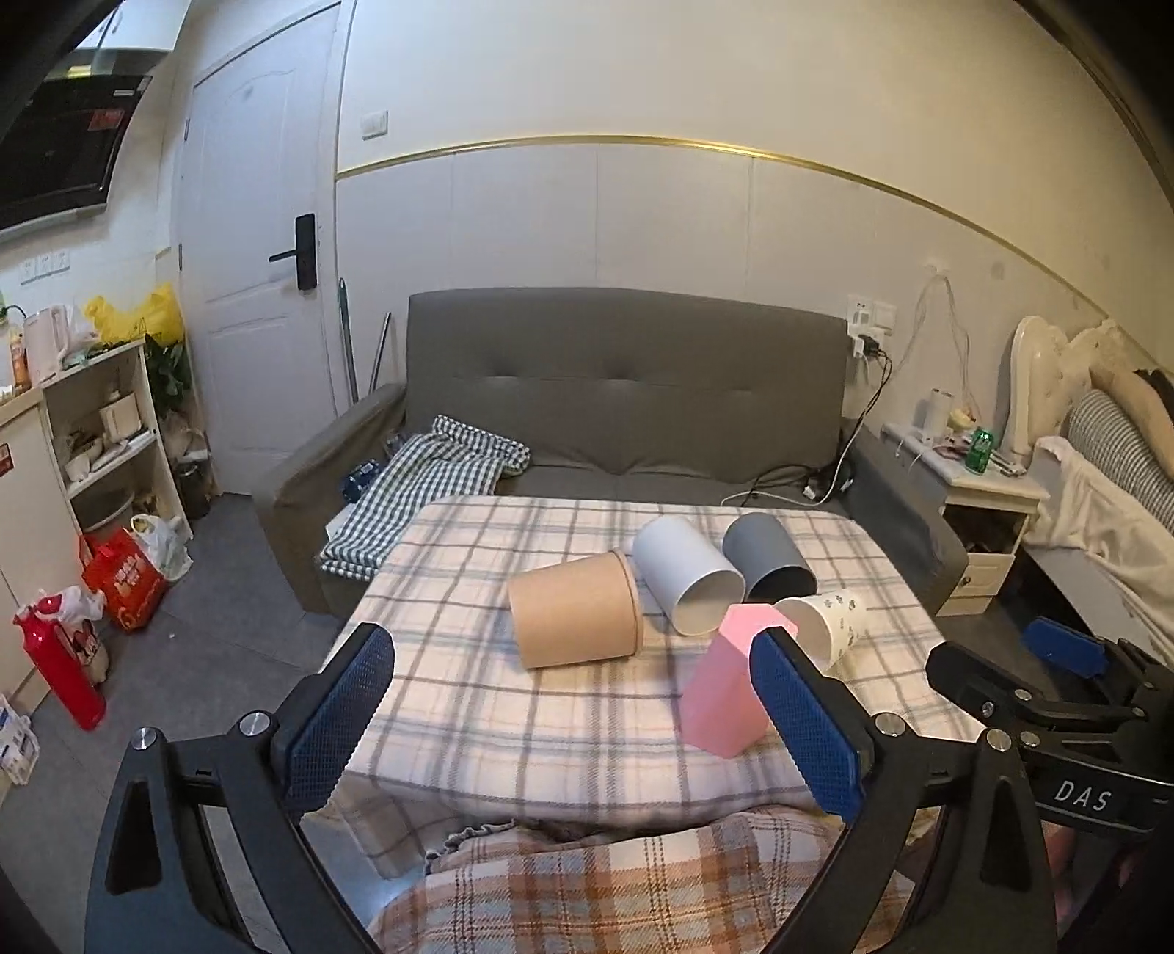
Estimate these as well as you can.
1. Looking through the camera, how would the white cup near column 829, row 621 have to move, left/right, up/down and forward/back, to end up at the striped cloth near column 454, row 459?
Left: 18.5 in, up: 7.6 in and forward: 28.9 in
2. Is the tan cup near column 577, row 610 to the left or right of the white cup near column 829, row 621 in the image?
Left
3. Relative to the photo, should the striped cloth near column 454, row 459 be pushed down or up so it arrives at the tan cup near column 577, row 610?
Down
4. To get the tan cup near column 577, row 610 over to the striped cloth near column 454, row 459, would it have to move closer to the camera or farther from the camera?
Farther
